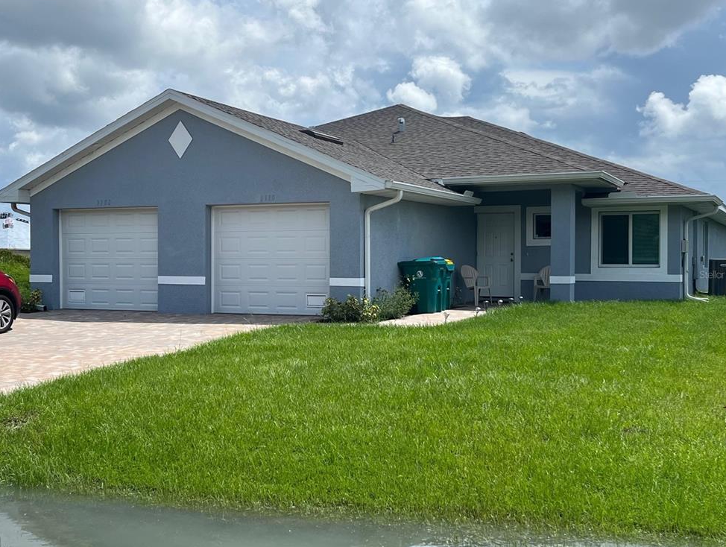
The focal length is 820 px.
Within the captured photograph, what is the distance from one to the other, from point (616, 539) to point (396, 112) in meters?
20.8

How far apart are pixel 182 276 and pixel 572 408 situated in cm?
1120

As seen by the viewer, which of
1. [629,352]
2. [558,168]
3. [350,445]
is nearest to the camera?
[350,445]

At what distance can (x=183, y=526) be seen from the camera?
5.49 m

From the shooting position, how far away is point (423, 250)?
17.8 meters

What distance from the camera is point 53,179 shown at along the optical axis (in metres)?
18.1

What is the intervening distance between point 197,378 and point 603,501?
183 inches

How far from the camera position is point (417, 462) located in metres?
6.15

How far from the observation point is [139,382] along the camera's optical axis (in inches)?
338

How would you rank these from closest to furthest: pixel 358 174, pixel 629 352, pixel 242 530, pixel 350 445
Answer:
pixel 242 530
pixel 350 445
pixel 629 352
pixel 358 174

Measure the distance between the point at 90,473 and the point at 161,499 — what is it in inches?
32.1

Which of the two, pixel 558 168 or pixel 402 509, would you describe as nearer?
pixel 402 509

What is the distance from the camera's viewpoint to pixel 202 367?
365 inches

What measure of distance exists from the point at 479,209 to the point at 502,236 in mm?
873

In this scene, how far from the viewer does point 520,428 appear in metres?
6.70

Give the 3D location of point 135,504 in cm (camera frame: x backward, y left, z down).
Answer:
(-596, 166, 168)

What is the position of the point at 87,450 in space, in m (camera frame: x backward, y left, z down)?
(-6.80, 2.29, 1.47)

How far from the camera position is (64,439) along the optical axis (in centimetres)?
702

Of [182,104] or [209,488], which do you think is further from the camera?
[182,104]

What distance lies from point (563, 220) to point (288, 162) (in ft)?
20.5

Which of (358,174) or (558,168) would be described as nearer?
(358,174)

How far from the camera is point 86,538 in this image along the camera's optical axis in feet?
17.5

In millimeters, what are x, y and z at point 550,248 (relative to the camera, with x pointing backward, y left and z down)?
(-19318, -4443, -592)
